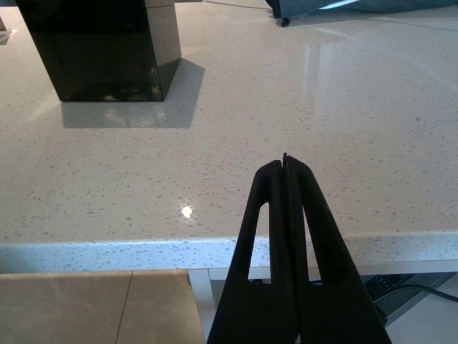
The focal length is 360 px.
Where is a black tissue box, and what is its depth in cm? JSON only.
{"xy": [103, 26], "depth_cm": 34.9}
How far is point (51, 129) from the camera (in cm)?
37.1
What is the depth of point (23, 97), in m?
0.422
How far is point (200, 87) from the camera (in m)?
0.425
